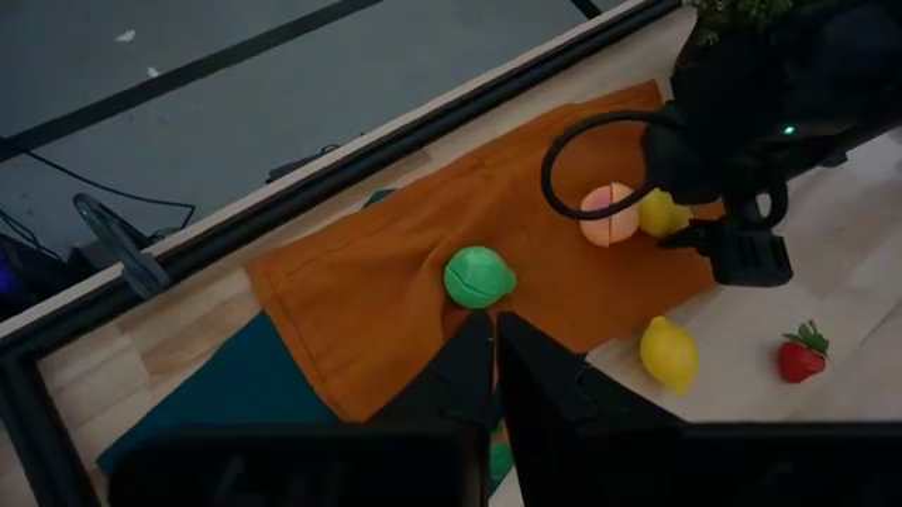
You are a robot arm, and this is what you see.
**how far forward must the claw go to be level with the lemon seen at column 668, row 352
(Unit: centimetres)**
21.7 centimetres

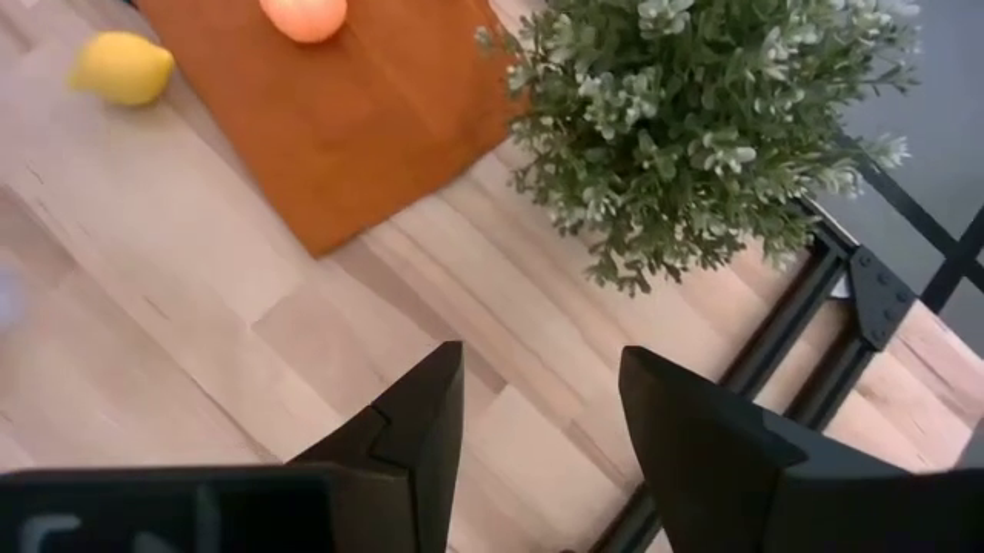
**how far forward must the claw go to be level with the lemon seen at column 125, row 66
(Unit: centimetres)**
24.5 centimetres

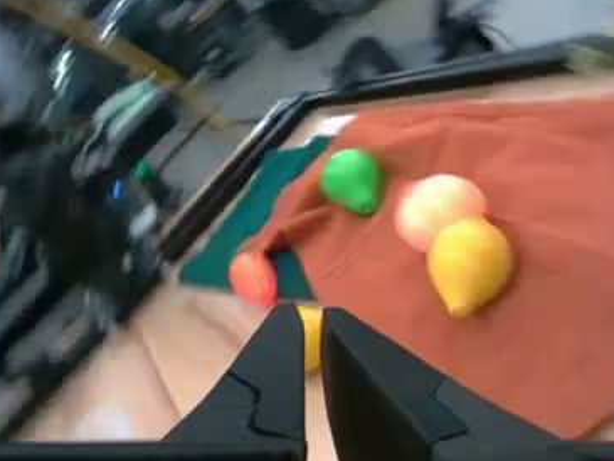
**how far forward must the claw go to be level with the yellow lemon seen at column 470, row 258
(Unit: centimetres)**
17.2 centimetres

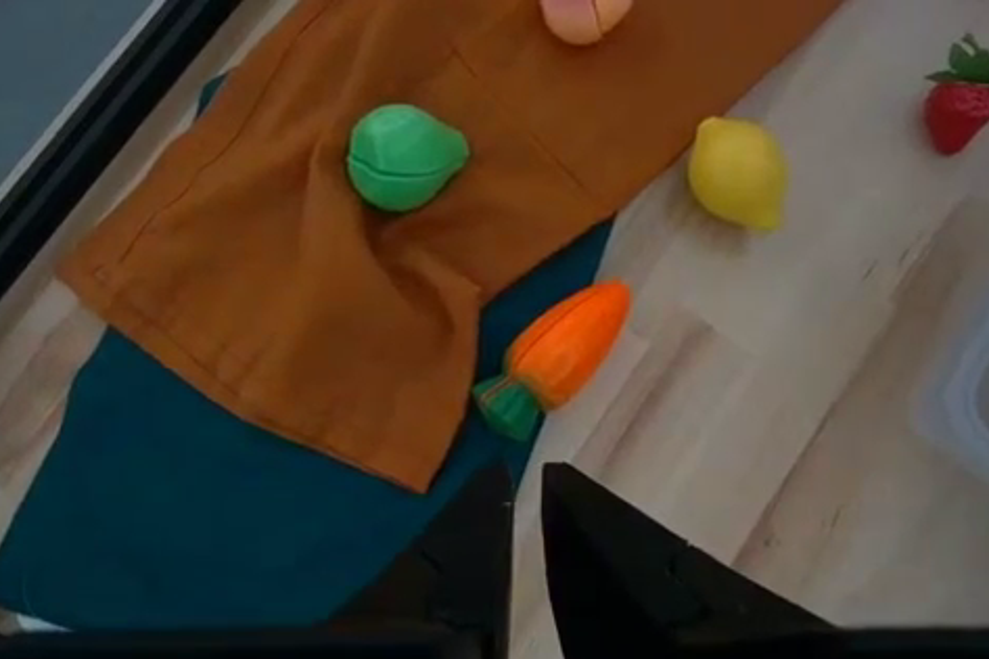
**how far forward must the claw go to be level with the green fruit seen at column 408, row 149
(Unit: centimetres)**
24.1 centimetres

